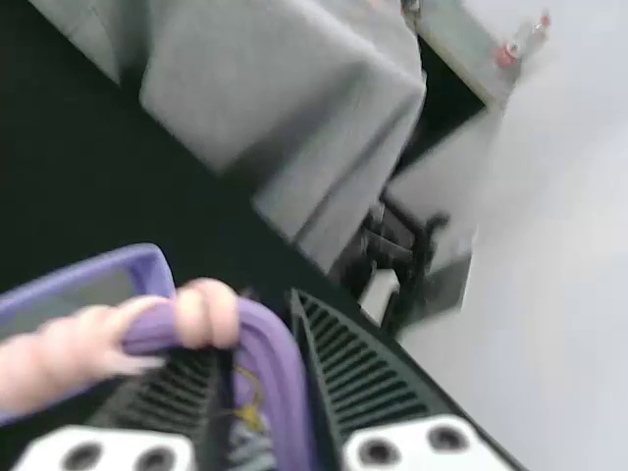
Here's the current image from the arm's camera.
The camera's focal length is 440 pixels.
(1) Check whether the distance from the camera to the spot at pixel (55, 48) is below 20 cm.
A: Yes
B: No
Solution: B
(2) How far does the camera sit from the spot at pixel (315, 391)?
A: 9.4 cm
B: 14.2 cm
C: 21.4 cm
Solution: A
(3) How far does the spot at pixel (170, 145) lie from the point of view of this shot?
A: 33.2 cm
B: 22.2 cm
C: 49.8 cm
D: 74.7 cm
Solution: C
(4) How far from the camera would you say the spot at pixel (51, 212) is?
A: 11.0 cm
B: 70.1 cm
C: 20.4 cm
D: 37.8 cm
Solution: D
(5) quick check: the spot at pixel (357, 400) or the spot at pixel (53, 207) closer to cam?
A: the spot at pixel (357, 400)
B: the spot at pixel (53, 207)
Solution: A
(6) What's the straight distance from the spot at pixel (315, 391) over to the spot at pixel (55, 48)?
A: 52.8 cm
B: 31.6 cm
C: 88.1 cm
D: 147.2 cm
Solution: A
